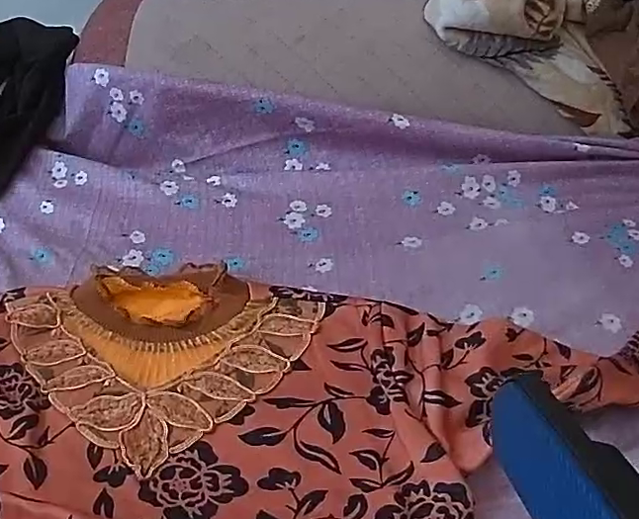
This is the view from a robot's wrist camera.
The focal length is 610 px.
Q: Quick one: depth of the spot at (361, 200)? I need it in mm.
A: The camera is 697 millimetres from the spot at (361, 200).
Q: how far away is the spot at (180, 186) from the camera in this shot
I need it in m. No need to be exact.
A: Maybe 0.71 metres.
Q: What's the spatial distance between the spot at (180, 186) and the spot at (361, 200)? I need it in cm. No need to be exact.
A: Best guess: 21 centimetres.
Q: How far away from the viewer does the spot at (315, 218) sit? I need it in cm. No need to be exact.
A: About 67 centimetres.
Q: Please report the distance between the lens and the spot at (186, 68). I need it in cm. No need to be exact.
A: Approximately 73 centimetres.
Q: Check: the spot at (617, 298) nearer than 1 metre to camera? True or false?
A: True.
